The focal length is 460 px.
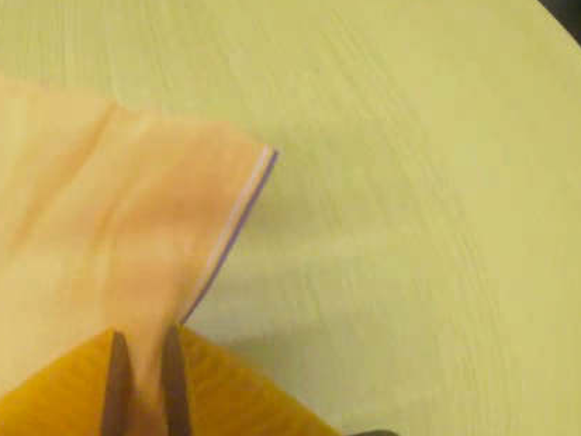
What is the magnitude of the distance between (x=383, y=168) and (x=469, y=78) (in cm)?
10.3

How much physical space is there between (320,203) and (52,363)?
11.9 cm

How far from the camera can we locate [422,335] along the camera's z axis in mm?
164

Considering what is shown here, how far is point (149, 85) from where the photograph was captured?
19.3 centimetres

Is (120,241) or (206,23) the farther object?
(206,23)

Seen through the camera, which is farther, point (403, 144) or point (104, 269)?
point (403, 144)

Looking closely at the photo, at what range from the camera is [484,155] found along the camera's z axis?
21.5cm

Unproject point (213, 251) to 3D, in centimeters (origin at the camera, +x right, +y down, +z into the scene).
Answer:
(-2.8, 1.4, 16.4)

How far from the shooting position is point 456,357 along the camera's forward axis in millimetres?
163

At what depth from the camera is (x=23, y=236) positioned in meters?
0.147

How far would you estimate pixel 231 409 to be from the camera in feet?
0.354

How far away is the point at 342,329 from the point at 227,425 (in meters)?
0.068

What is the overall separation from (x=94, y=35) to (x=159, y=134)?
87 millimetres

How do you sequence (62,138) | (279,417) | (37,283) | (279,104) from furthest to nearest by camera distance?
1. (279,104)
2. (62,138)
3. (37,283)
4. (279,417)

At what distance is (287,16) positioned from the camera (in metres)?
0.239

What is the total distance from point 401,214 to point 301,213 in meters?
0.044

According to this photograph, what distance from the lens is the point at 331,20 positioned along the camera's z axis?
24.4cm

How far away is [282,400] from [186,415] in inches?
1.03

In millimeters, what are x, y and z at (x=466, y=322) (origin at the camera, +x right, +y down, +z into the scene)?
(74, 49, 170)

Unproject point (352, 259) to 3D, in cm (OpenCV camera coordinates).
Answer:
(2.5, 1.8, 17.4)

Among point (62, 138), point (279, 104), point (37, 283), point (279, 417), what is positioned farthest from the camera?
point (279, 104)

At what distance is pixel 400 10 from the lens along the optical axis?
26.3 cm

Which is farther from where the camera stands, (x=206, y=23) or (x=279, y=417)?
(x=206, y=23)
